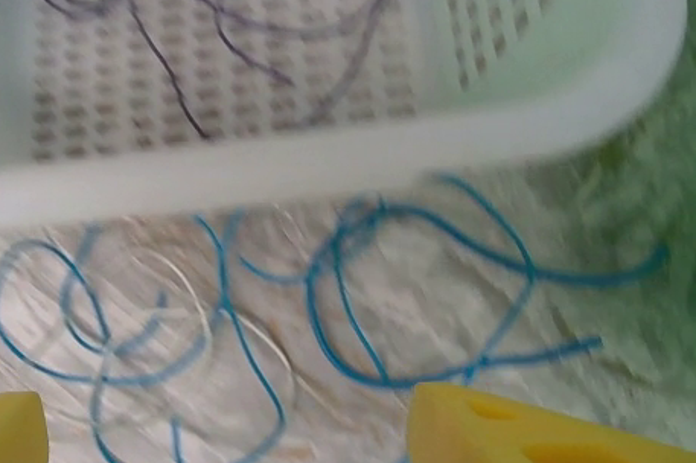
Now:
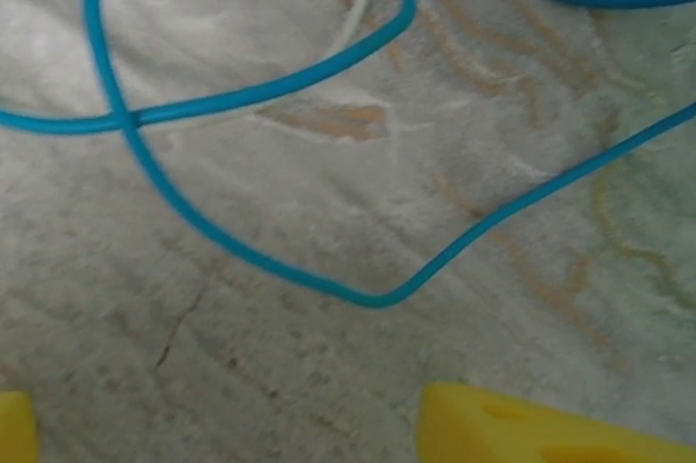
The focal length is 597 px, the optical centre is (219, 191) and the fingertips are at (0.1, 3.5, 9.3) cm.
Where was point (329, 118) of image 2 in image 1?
[289, 455]
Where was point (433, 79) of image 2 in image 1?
[328, 429]
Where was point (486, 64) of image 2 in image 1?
[350, 419]
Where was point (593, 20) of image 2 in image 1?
[395, 393]
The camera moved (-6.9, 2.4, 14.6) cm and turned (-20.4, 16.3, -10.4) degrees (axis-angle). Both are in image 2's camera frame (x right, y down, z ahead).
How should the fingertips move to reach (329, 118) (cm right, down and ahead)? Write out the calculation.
Same point in image 1: (289, 455)
Lens distortion: small
Without the rotation = (289, 455) rotated by (20.4, -16.3, 10.4) degrees = (91, 222)
Parallax in x = 91 - 329 = -238 px
Pixels from centre = 91 - 219 = -128 px
Depth = (focal length * move right - pixels from centre * move ahead) / parallax = (597 * (-6.9) - (-128) * 14.6) / (-238) = (-4119.3 - (-1868.8)) / (-238) = -2250.5 / (-238) = 9.5 cm
Right of the camera = (x - centre x) * depth / focal length = (329 - 219) * 9.5 / 597 = 1.8 cm
Down from the camera = (y - centre y) * depth / focal length = (118 - 191) * 9.5 / 597 = -1.2 cm
Offset = (right, down, depth) - fingertips = (1.8, -1.2, 9.5) - (0.1, 3.5, 9.3) = (1.7, -4.7, 0.2) cm
Between the fingers? no
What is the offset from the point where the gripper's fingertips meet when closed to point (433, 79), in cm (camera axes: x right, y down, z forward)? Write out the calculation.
Same point in image 1: (328, 429)
Lens distortion: small
Without the rotation = (328, 429) rotated by (20.4, -16.3, 10.4) degrees = (131, 204)
Parallax in x = 131 - 433 = -302 px
Pixels from centre = 131 - 219 = -88 px
Depth = (focal length * move right - pixels from centre * move ahead) / parallax = (597 * (-6.9) - (-88) * 14.6) / (-302) = (-4119.3 - (-1284.8)) / (-302) = -2834.5 / (-302) = 9.4 cm
Right of the camera = (x - centre x) * depth / focal length = (433 - 219) * 9.4 / 597 = 3.4 cm
Down from the camera = (y - centre y) * depth / focal length = (79 - 191) * 9.4 / 597 = -1.8 cm
Offset = (right, down, depth) - fingertips = (3.4, -1.8, 9.4) - (0.1, 3.5, 9.3) = (3.3, -5.3, 0.1) cm
Between the fingers? no
